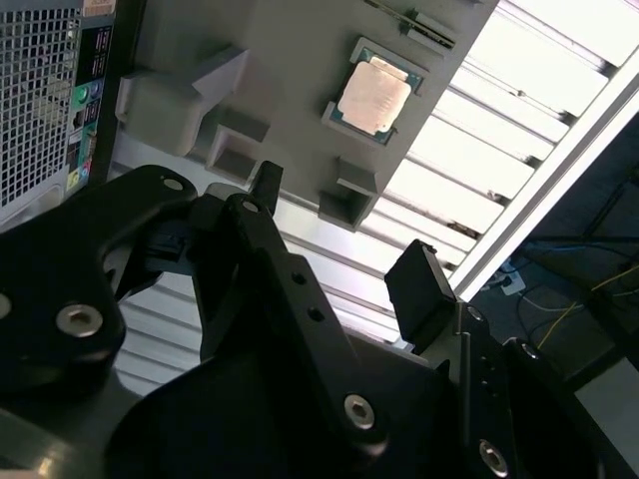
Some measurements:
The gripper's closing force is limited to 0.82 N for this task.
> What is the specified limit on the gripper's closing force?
The gripper's closing force is limited to 0.82 N.
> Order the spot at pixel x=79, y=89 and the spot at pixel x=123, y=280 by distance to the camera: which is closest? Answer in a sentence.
Of the spot at pixel x=79, y=89 and the spot at pixel x=123, y=280, the lower depth value goes to the spot at pixel x=123, y=280.
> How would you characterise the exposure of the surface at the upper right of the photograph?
Very bright and overexposed.
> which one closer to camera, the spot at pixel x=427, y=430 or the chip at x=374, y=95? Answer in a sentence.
Of the spot at pixel x=427, y=430 and the chip at x=374, y=95, the shallower in depth is the spot at pixel x=427, y=430.
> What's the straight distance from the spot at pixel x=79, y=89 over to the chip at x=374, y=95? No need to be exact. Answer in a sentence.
From the spot at pixel x=79, y=89 to the chip at x=374, y=95 it is 8 inches.
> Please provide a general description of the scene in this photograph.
A black robotic gripper with visible metal screws extends over a work area in which a processor chip rests on a grey moulded tray. Part of a computer case with connection ports appears at the upper left, and a pale slatted surface lies beneath the tray. Several cables are visible in the dark area at the right.
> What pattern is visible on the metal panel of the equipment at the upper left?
A grid of small perforations.
